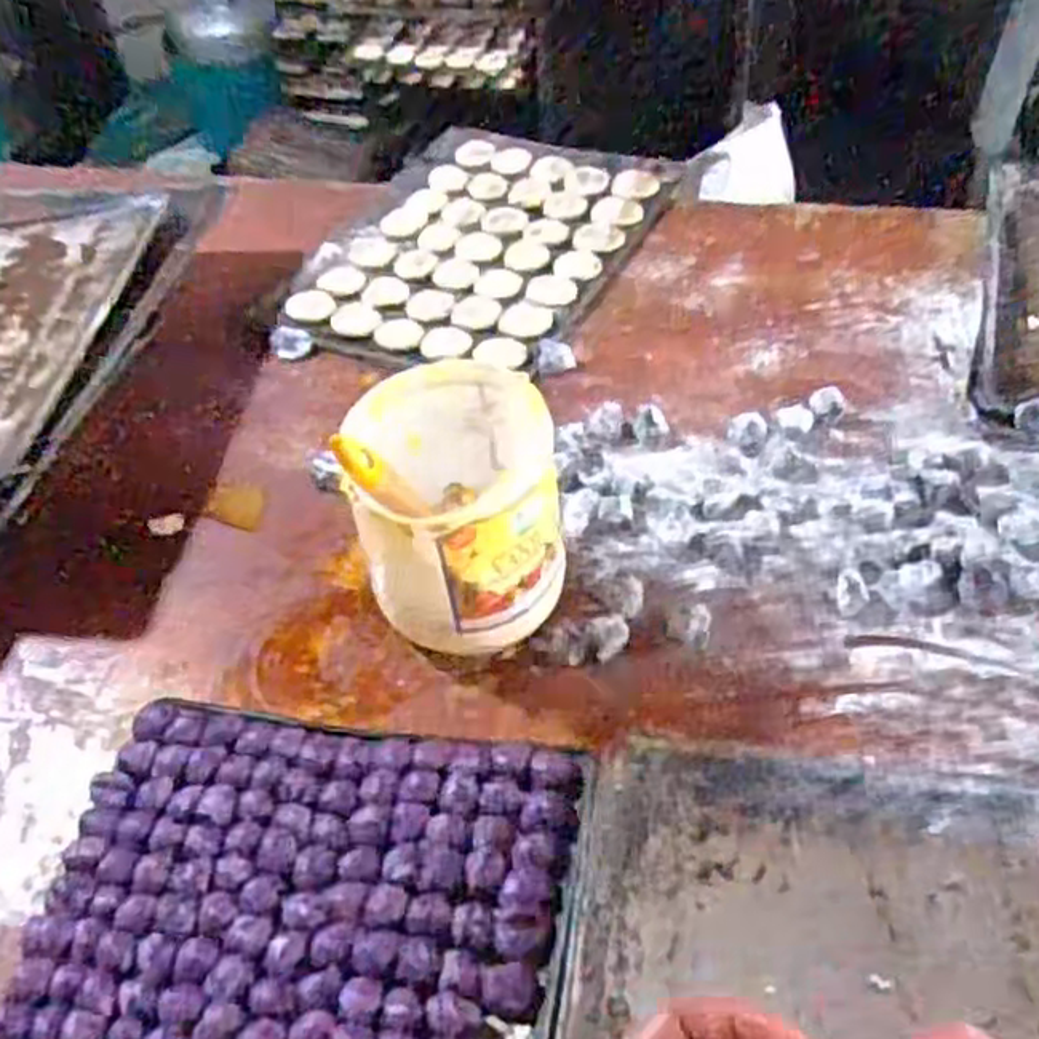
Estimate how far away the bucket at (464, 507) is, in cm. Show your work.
Endpoints: (449, 359), (449, 655)
Actual span ~ 21.5 cm
Span in pixels = 655 - 359 = 296 px
Focal length ~ 1060 px
Depth = focal length * actual span / span in pixels = 1060 * 21.5 / 296 = 77.0 cm
